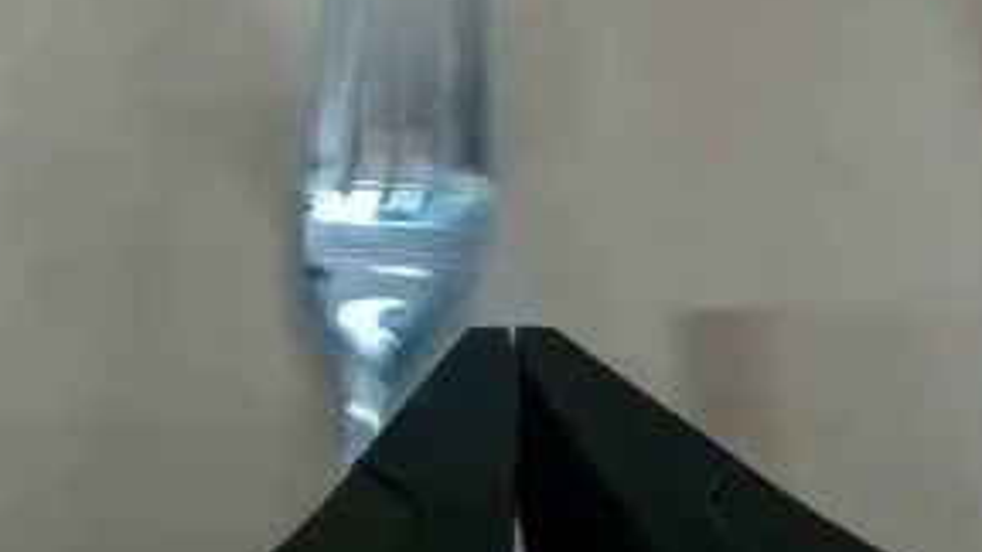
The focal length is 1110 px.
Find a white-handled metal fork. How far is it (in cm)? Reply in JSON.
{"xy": [400, 175], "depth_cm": 14.2}
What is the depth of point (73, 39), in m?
0.156
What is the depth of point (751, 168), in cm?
14.4
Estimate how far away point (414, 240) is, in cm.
13.8
